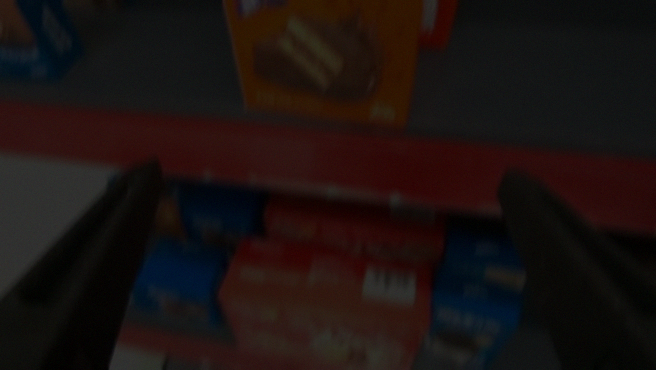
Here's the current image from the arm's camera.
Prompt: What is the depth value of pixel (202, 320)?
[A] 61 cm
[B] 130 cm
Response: [A] 61 cm

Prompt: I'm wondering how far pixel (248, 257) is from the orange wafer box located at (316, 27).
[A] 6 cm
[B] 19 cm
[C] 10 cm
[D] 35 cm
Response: [D] 35 cm

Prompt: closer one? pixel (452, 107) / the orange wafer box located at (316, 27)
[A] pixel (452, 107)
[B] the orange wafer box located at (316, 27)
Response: [B] the orange wafer box located at (316, 27)

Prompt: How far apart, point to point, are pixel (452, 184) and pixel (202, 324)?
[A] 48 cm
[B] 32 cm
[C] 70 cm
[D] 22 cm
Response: [A] 48 cm

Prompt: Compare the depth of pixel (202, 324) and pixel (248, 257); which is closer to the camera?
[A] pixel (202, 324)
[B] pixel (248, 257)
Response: [B] pixel (248, 257)

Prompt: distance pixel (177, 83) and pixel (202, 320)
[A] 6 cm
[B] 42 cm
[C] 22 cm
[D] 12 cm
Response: [B] 42 cm

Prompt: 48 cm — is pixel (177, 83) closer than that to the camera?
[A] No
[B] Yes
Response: [B] Yes

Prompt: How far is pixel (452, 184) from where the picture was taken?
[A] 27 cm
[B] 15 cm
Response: [A] 27 cm

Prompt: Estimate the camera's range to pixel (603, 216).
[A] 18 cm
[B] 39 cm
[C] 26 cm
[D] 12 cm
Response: [C] 26 cm

